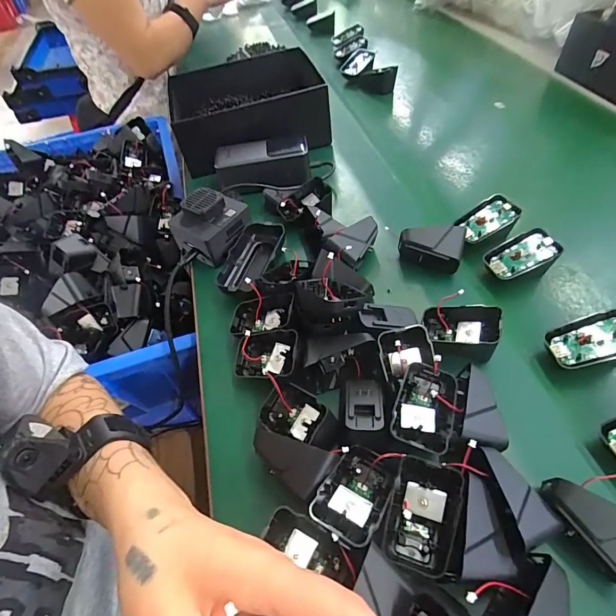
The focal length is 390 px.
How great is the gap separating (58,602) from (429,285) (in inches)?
15.85

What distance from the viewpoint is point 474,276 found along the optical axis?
442 millimetres

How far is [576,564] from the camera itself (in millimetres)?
245

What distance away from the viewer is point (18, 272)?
1.753ft

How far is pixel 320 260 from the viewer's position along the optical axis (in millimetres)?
406

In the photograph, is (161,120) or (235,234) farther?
(161,120)

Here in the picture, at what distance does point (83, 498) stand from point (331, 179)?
1.532 feet

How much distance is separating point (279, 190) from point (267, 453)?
0.351 metres

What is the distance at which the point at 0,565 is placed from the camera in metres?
0.179

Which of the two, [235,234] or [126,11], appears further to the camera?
[126,11]

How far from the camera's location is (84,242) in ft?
1.679

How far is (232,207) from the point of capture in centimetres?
47.5

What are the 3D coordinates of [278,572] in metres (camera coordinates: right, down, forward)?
(-0.012, 0.111, 0.156)

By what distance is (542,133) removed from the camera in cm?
82.3

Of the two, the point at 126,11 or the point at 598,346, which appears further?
the point at 126,11

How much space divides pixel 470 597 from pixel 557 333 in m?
0.244

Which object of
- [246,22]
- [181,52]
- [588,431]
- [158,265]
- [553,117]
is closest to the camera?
[588,431]

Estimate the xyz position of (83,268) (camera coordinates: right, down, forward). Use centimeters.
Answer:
(-29.8, -5.1, 51.4)

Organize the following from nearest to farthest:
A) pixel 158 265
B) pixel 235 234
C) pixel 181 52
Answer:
pixel 235 234 < pixel 158 265 < pixel 181 52

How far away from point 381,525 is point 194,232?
0.357 meters

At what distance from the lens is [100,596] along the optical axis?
0.882 ft

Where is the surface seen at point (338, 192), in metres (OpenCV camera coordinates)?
(0.044, -0.164, 0.561)

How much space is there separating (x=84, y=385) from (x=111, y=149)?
2.094ft
